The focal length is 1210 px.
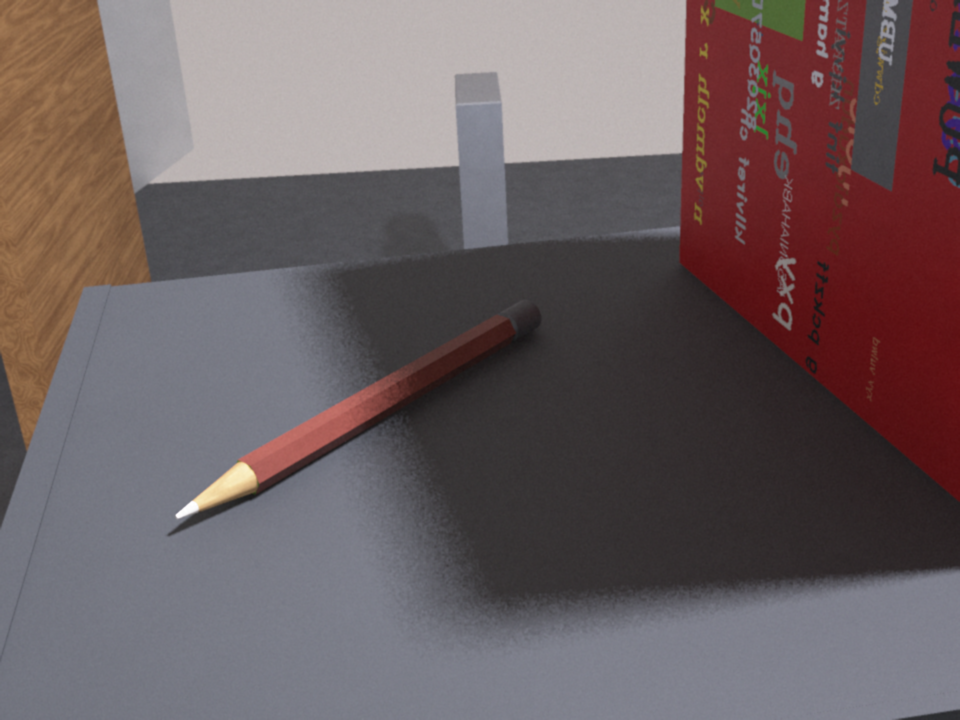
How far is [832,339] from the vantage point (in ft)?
0.954

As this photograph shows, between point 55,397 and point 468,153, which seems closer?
point 55,397

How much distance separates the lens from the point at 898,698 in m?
0.204

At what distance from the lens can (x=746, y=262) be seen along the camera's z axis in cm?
32.8

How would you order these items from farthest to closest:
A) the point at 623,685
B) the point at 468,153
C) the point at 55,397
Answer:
the point at 468,153
the point at 55,397
the point at 623,685

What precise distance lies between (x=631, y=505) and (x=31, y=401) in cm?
209.5

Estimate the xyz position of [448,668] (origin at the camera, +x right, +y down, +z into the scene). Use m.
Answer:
(-0.006, 0.055, 0.217)

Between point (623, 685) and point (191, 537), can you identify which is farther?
point (191, 537)

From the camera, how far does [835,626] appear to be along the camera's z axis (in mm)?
221

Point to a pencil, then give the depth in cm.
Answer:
[366,408], 28.9 cm

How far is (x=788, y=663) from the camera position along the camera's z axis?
0.700 feet

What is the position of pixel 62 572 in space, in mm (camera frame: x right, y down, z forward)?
(-85, 43, 248)

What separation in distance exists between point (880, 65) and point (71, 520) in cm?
19.8

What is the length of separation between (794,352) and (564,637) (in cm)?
12.2

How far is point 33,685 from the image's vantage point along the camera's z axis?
0.218 metres

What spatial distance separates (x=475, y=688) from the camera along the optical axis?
21.2 cm

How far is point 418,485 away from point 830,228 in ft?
0.370

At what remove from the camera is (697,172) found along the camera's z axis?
0.348m
